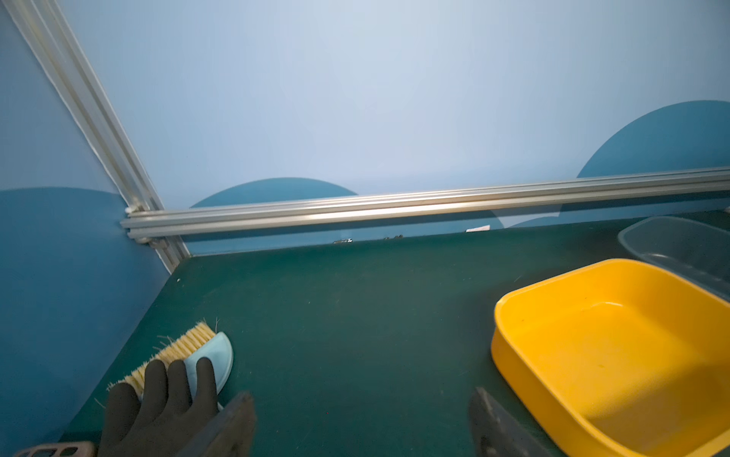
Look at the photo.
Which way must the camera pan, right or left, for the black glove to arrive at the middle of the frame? Left.
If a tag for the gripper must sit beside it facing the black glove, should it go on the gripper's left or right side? Left.
